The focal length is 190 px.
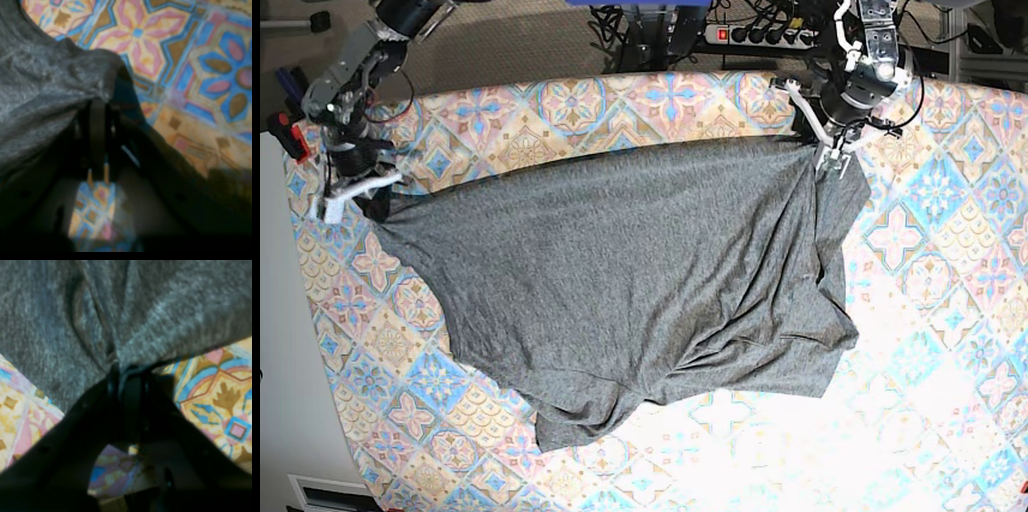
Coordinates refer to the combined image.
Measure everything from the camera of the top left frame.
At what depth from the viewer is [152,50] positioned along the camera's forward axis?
0.16m

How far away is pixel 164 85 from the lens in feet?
0.50

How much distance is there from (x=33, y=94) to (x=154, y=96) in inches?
3.63

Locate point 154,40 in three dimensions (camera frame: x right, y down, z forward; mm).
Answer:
(22, -70, 161)

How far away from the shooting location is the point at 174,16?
16.4 cm

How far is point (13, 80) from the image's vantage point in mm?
141

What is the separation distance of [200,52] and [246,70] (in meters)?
0.03

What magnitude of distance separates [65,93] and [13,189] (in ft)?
0.29

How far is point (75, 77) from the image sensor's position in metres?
0.13

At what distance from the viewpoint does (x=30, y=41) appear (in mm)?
149

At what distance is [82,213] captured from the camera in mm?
136

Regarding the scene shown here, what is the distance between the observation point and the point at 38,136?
0.13 m

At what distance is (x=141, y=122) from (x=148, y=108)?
1.2 centimetres

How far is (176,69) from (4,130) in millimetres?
138

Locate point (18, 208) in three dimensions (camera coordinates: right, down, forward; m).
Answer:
(-0.030, 0.023, 0.050)

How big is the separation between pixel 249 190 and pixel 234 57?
0.309ft

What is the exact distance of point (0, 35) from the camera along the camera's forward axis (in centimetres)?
15.1

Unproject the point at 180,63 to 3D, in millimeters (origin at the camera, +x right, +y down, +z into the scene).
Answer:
(41, -48, 155)
